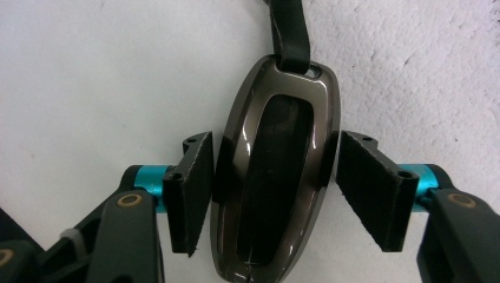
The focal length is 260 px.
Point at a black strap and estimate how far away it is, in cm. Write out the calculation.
Position in the image: (289, 32)
Edges: (274, 38), (307, 33)
Size in the image = sqrt((307 - 274)**2 + (38 - 33)**2) = 33 px
True size ~ 1.0 cm
Distance from the camera = focal length * true size / size in the image = 260 * 1.0 / 33 = 7.9 cm
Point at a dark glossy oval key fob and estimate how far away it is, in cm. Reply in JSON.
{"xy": [274, 171], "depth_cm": 8.2}
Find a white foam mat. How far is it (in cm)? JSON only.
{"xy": [89, 71], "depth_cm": 10.8}
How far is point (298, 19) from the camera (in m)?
0.080
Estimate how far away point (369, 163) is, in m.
0.073
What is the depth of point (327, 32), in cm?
10.2
